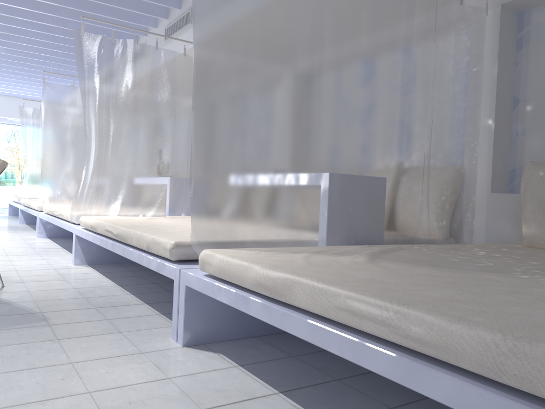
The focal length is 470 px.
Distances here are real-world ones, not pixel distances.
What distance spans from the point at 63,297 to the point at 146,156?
1748mm

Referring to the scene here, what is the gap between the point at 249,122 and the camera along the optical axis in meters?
2.08

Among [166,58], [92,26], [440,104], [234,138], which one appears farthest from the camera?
[92,26]

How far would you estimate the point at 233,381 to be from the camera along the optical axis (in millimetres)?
1552

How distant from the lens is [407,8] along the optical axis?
2.60m

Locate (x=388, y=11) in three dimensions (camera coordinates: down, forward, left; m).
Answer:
(-1.02, 2.51, -0.62)

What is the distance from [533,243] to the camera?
2.58 meters

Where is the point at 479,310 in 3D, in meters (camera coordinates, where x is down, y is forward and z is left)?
(0.21, 0.96, -0.42)

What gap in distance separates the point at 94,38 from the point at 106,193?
4.09 ft

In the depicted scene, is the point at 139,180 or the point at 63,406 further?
the point at 139,180

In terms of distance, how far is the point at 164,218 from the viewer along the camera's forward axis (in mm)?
3601

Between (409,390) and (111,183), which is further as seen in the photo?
(111,183)

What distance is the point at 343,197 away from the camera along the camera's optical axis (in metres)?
2.36

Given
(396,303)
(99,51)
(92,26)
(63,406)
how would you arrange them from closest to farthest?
1. (396,303)
2. (63,406)
3. (99,51)
4. (92,26)

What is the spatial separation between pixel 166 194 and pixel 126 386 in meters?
2.79

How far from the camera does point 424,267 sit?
156 cm

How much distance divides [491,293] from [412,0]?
1989mm

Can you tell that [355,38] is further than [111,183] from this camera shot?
No

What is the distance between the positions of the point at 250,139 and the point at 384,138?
2.81 feet

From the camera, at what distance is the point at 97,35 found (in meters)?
3.79

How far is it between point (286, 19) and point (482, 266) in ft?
4.50

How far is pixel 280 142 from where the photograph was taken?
2146mm

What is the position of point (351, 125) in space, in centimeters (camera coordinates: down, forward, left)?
(-40, 238, -40)
